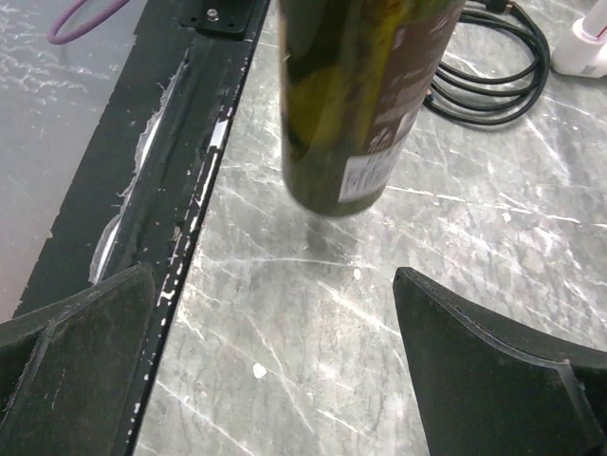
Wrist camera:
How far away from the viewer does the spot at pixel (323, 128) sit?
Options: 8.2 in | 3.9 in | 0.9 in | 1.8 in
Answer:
8.2 in
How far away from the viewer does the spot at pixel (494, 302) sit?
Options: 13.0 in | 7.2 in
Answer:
13.0 in
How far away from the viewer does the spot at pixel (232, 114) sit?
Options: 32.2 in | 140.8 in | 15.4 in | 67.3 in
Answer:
15.4 in
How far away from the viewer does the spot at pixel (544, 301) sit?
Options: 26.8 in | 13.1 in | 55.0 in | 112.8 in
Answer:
13.1 in
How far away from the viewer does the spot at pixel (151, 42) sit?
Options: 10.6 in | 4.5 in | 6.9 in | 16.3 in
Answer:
16.3 in
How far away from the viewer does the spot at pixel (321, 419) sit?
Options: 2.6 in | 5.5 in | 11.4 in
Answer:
11.4 in
